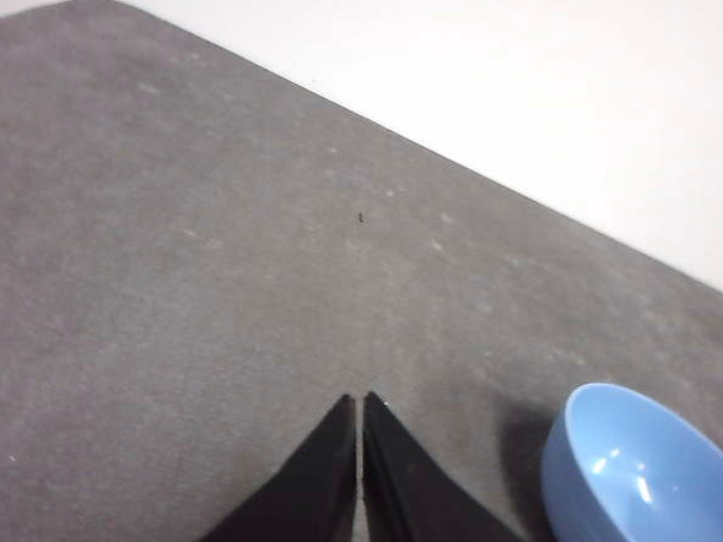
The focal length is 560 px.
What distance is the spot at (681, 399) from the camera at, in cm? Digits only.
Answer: 48.3
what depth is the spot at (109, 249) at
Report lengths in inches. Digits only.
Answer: 11.9
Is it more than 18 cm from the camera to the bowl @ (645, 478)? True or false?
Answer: true
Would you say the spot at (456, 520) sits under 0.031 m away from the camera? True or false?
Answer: false
